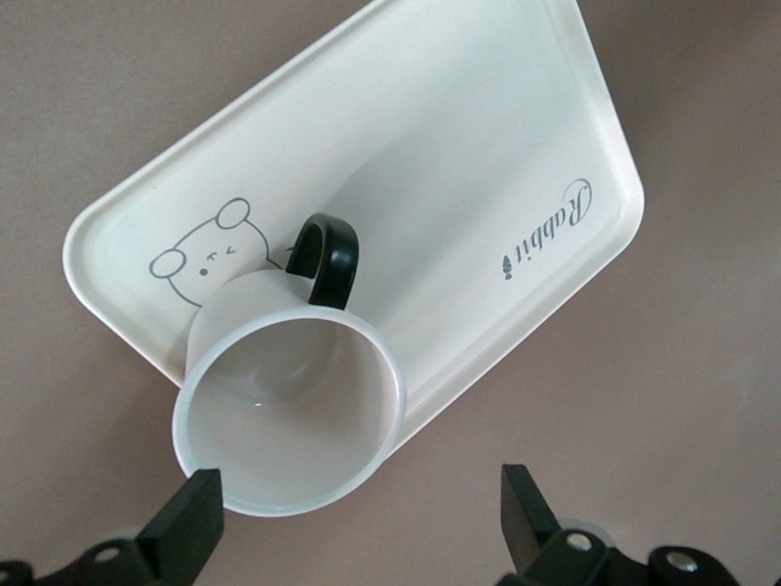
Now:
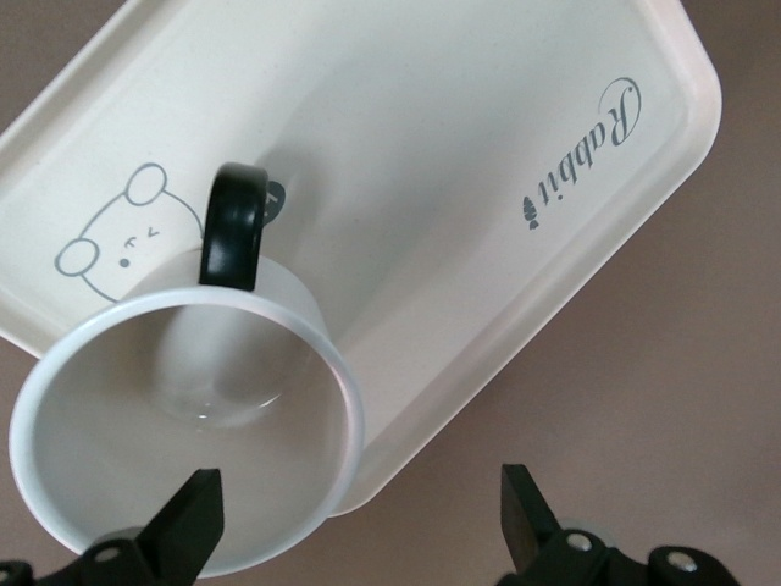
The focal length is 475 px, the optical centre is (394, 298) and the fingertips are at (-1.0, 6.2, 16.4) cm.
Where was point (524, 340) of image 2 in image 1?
[493, 361]
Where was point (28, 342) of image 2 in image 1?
[118, 326]
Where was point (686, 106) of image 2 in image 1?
[620, 205]
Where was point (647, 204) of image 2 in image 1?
[588, 270]
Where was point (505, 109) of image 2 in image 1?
[500, 191]
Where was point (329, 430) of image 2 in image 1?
[366, 413]
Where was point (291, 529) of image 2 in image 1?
[337, 486]
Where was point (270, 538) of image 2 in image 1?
[322, 492]
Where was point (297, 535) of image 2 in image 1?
[343, 489]
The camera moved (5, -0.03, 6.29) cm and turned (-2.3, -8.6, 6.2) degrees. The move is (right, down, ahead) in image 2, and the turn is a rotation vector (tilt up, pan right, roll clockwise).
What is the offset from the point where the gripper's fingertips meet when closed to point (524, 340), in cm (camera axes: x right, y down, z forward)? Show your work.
In image 1: (493, 361)
Lens distortion: small
Without the rotation = (493, 361) rotated by (2.3, 8.6, -6.2) degrees = (575, 329)
Parallax in x = 575 - 524 = 51 px
Pixels from centre = 575 - 394 = 181 px
Depth = (focal length * move right - pixels from centre * move ahead) / parallax = (475 * 5 - 181 * 6.29) / 51 = (2375 - 1138.49) / 51 = 1236.51 / 51 = 24.2 cm
Right of the camera = (x - centre x) * depth / focal length = (524 - 394) * 24.2 / 475 = 6.6 cm
Down from the camera = (y - centre y) * depth / focal length = (340 - 298) * 24.2 / 475 = 2.1 cm
Offset = (right, down, depth) - fingertips = (6.6, 2.1, 24.2) - (-1.0, 6.2, 16.4) = (7.6, -4.1, 7.8) cm
Is that point where the fingertips would close? no
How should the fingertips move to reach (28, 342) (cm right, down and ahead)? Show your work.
In image 1: (118, 326)
Lens distortion: small
Without the rotation = (118, 326) rotated by (2.3, 8.6, -6.2) degrees = (210, 329)
Parallax in x = 210 - 28 = 182 px
Pixels from centre = 210 - 394 = -184 px
Depth = (focal length * move right - pixels from centre * move ahead) / parallax = (475 * 5 - (-184) * 6.29) / 182 = (2375 - (-1157.36)) / 182 = 3532.36 / 182 = 19.4 cm
Right of the camera ~ -15.1 cm
Down from the camera ~ 1.8 cm
Offset = (right, down, depth) - fingertips = (-15.1, 1.8, 19.4) - (-1.0, 6.2, 16.4) = (-14.1, -4.4, 3.0) cm
Is that point where the fingertips would close? no
